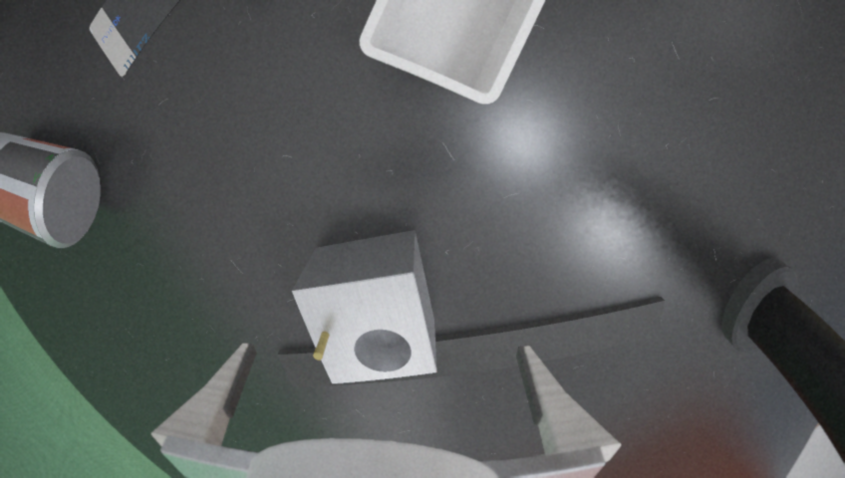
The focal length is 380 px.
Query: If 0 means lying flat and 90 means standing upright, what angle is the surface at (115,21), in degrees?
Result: about 0°
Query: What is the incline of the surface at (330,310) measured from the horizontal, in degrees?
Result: about 0°
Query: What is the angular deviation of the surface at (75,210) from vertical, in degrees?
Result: about 0°
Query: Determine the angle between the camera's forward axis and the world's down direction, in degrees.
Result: about 24°
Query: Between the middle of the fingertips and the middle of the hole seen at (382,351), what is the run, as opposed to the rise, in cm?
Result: about 5.1 cm
